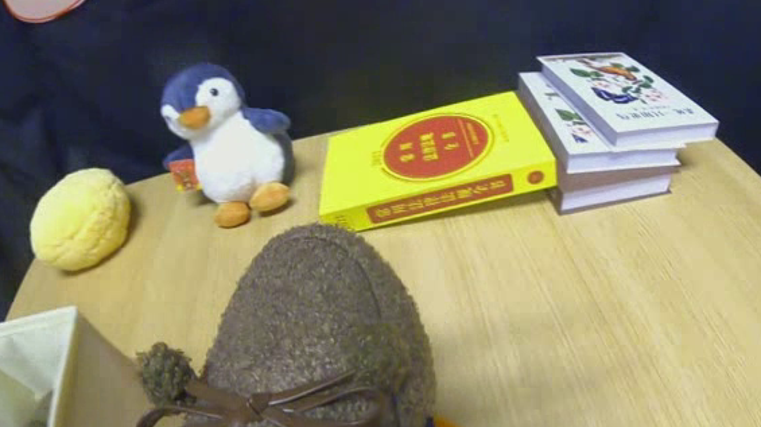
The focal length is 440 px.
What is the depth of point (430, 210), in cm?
49.0
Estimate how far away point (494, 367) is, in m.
0.363
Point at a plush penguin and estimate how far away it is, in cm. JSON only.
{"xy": [236, 147], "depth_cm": 51.0}
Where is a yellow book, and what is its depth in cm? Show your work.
Position in the image: (451, 156)
Edge pixels: (322, 186), (541, 137)
Apparent size = sqrt((541 - 322)**2 + (186 - 137)**2) = 224 px
True size ~ 26.7 cm
Depth = focal length * true size / apparent size = 440 * 26.7 / 224 = 52.4 cm
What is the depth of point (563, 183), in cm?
46.6
